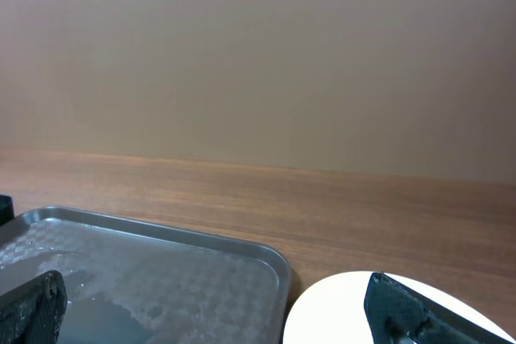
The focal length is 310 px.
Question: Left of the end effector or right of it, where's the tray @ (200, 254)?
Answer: Relative to the end effector, the tray @ (200, 254) falls on the left.

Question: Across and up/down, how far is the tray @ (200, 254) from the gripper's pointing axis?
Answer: Aligning the claw with the tray @ (200, 254) in the end effector's frame takes 2.0 cm to the left and 18.4 cm down.

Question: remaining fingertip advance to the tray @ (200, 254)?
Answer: In the gripper's forward direction, the gap from the tips to the tray @ (200, 254) measures 24.0 cm.

